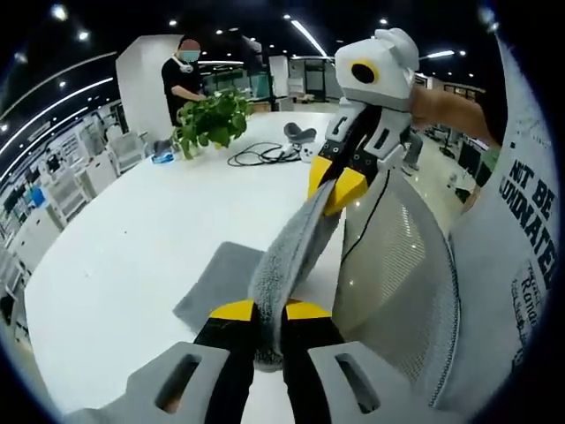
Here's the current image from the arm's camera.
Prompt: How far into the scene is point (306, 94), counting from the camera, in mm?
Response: It's 5465 mm away.

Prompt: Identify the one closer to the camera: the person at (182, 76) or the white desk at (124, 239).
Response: That would be the white desk.

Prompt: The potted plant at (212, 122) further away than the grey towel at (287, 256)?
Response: yes

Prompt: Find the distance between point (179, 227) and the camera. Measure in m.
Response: Its depth is about 0.450 m.

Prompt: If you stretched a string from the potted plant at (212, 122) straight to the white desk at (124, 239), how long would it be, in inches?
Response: roughly 21.4 in

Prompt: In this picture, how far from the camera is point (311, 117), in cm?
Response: 142.3 cm.

